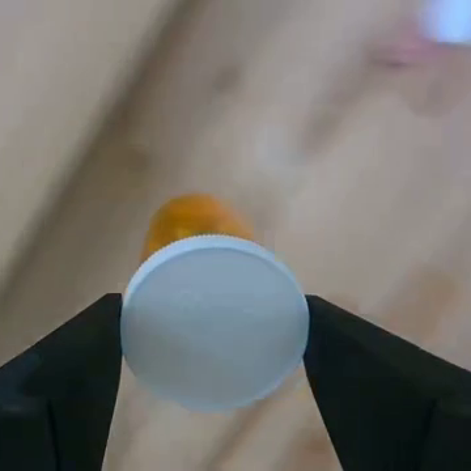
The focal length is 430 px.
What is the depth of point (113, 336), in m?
0.091
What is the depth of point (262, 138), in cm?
27.3
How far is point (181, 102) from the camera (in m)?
0.271
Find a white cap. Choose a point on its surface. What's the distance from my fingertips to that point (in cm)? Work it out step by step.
Where the fingertips would meet: pixel (213, 313), depth ≈ 11.0 cm
White cap: pixel (212, 318), depth ≈ 9.7 cm
Forward = object depth − fingertip depth = 9.7 − 11.0 = -1.3 cm
Right of the fingertips ≈ -0.1 cm
Down from the fingertips ≈ -0.1 cm
Total distance = √(forward² + right² + down²) = √((-1.3)² + (-0.1)² + (-0.1)²) = 1.3 cm
